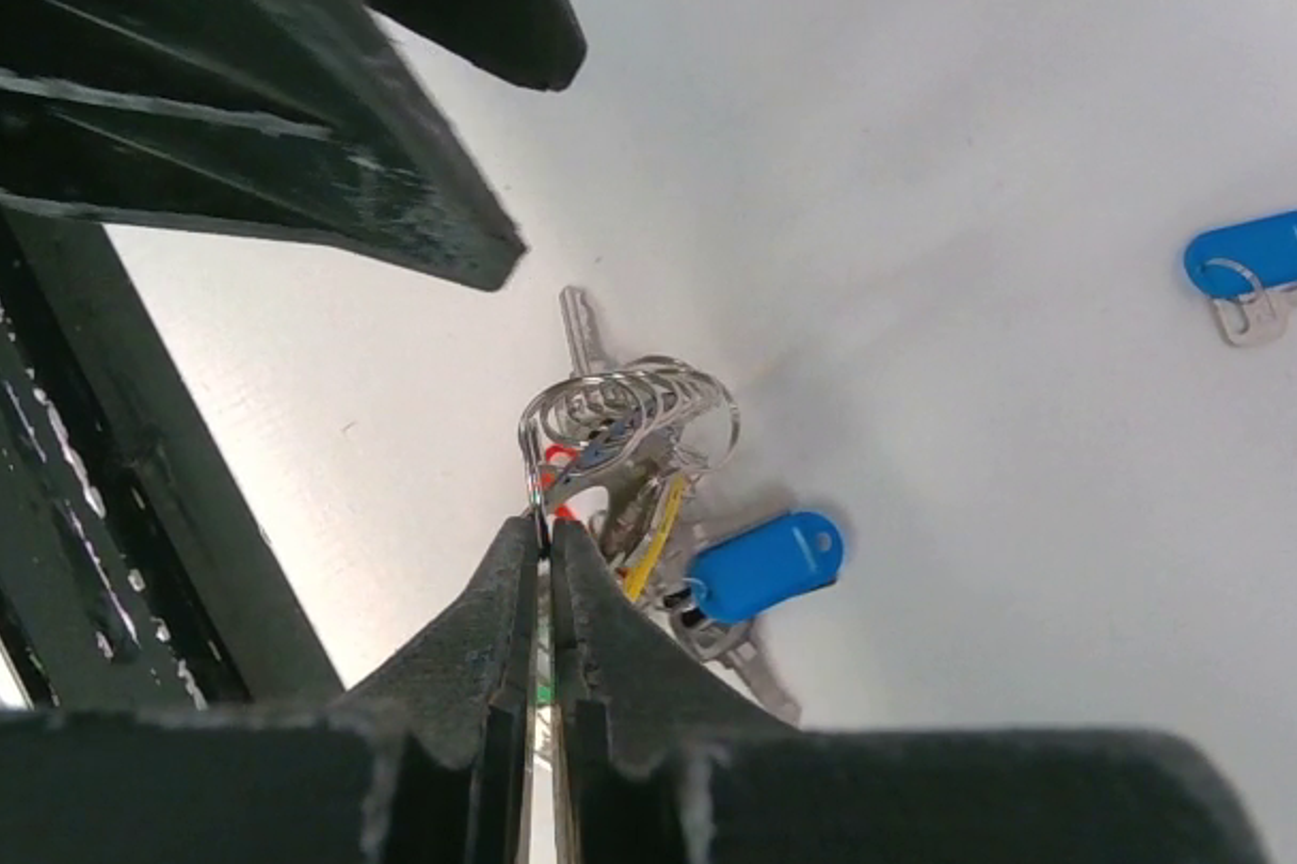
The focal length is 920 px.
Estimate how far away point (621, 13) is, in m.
0.297
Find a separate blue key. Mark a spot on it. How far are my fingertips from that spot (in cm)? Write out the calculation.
Where the fingertips would meet: pixel (542, 537), depth ≈ 14.9 cm
Separate blue key: pixel (1289, 244), depth ≈ 27.9 cm
Forward = object depth - fingertip depth = 27.9 - 14.9 = 13.0 cm
Right of the fingertips ≈ 22.8 cm
Down from the fingertips ≈ -7.5 cm
Distance = √(forward² + right² + down²) = √(13.0² + 22.8² + (-7.5)²) = 27.3 cm
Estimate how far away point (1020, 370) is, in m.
0.283
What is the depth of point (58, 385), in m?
0.297
